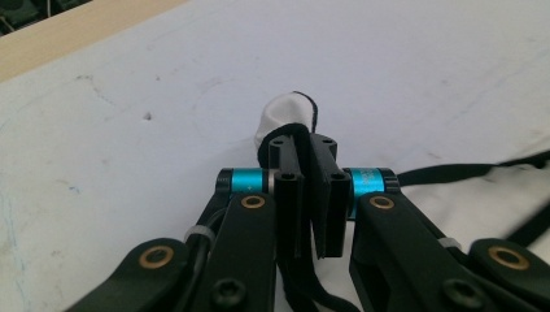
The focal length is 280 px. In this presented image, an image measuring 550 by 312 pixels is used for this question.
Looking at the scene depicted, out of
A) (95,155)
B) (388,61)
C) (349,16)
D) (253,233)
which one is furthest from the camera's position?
(349,16)

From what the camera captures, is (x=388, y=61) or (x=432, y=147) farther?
(x=388, y=61)

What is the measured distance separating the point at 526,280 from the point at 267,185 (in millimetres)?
63

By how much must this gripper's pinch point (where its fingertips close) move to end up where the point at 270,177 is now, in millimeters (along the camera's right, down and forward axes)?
(-11, -1, -24)

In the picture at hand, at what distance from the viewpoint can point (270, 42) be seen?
0.207 meters

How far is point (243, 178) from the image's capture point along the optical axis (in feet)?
0.298

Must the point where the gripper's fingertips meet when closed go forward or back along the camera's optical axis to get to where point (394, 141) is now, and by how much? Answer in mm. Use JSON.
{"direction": "forward", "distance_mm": 51}

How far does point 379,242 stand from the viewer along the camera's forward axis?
0.205 ft

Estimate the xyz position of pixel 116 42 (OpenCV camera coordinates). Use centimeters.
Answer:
(-12.4, -8.8, 21.7)

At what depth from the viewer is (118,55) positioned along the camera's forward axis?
0.210 m

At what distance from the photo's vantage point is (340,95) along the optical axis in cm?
18.2

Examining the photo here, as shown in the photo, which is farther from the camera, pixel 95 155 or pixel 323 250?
pixel 95 155

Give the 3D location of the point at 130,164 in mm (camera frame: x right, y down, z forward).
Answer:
(-86, 5, 167)

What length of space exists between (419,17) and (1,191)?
0.986 feet

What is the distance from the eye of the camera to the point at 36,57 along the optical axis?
21.8 centimetres

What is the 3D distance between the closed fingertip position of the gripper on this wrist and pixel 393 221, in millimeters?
51

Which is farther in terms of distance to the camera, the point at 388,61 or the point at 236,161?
the point at 388,61

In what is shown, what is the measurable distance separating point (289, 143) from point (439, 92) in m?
0.126

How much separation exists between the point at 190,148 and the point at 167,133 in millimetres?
20

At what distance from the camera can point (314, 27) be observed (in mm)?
212

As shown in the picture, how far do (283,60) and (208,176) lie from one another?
9.8 centimetres

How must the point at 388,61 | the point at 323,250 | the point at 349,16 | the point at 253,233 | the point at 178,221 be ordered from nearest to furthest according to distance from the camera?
the point at 253,233 < the point at 323,250 < the point at 178,221 < the point at 388,61 < the point at 349,16

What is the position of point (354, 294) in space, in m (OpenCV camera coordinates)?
(0.036, 0.063, 0.128)

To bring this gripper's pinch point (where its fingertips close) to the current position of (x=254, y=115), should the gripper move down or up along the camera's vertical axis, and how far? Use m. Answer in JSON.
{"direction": "up", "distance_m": 0.033}

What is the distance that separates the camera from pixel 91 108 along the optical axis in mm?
188

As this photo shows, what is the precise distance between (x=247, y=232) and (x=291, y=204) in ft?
0.080

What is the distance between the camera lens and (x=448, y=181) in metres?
0.151
